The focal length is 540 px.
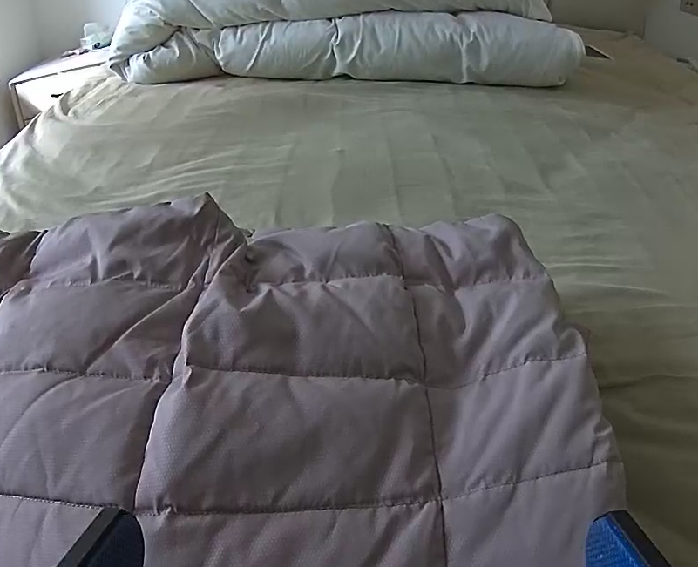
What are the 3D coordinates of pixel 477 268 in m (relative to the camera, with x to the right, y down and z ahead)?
(0.089, -0.011, 0.367)

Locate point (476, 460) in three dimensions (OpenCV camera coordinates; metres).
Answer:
(0.062, 0.084, 0.245)

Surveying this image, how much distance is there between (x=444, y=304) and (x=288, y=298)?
0.100m

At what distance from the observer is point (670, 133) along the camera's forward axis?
0.837 metres

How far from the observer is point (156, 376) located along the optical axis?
26.5 centimetres

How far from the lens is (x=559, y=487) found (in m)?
0.230

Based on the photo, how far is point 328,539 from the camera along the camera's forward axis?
0.696 ft

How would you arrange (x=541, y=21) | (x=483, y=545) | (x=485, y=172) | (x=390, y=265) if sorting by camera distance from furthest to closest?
(x=541, y=21)
(x=485, y=172)
(x=390, y=265)
(x=483, y=545)

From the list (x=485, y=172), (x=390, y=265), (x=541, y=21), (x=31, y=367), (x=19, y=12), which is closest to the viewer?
(x=31, y=367)

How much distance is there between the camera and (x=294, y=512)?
21.9 cm

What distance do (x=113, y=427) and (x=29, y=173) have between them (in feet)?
2.070

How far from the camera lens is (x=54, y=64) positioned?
5.608 ft

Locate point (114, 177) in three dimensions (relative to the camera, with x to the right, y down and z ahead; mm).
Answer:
(-313, -151, 671)

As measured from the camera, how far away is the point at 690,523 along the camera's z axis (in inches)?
10.67

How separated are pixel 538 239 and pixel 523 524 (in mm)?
377

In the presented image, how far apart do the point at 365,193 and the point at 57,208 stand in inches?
14.87

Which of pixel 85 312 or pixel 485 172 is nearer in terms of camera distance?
pixel 85 312

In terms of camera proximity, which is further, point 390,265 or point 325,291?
point 390,265

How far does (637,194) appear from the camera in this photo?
2.082ft

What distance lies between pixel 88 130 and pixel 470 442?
0.838m

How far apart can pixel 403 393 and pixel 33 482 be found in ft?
0.640

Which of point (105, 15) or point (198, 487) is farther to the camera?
point (105, 15)

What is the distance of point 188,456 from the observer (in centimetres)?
22.6
